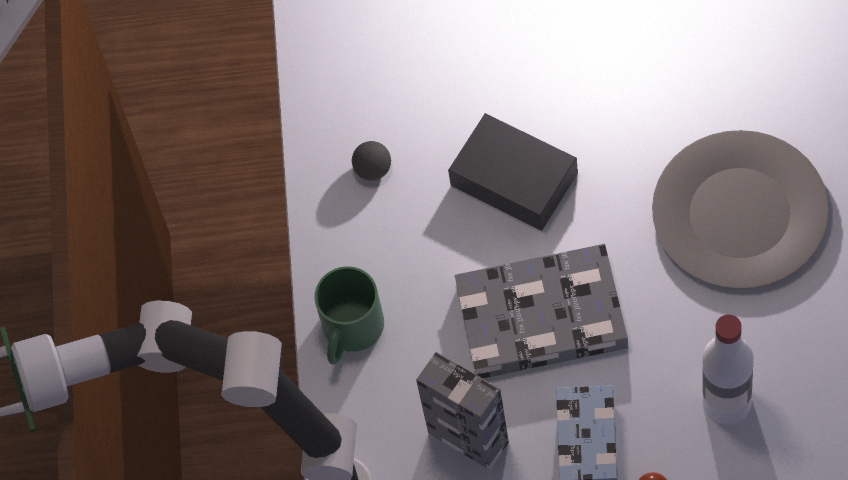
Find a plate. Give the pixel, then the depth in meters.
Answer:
(740,209), 3.774 meters

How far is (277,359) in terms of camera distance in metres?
3.308

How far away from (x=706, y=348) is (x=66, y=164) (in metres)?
0.816

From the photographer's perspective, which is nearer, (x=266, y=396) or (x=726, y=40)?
(x=266, y=396)

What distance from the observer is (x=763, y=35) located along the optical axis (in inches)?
152.80

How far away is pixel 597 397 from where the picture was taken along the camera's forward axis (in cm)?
361.3

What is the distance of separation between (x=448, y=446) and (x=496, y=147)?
39.3 centimetres

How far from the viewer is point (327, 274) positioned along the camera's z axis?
12.117 ft

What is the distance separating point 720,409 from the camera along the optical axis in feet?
11.862

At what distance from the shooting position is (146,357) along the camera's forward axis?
136.85 inches

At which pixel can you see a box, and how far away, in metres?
[463, 410], 3.519 metres

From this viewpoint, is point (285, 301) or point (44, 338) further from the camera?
point (285, 301)

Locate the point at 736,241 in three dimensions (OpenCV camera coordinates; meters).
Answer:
(0.391, 0.002, 3.755)

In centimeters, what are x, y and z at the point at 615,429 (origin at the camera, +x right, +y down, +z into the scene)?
(23.4, 23.2, 366.6)

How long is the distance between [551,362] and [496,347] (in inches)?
2.84

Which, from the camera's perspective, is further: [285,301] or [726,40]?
[285,301]

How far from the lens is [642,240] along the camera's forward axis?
3771 mm

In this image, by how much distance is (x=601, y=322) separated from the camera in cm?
369.3

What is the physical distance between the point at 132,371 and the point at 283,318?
20.60 inches
